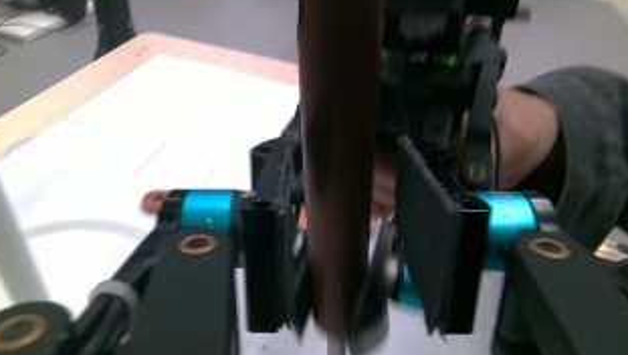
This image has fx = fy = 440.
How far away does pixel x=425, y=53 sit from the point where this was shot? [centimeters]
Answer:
17.1 cm.
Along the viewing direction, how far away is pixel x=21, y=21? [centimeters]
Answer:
191.7 cm.
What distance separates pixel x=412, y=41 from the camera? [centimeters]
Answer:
16.6 cm.
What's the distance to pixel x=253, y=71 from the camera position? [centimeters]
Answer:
64.2 cm.
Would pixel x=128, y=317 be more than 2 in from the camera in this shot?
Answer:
Yep.
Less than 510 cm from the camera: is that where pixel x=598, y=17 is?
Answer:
Yep.
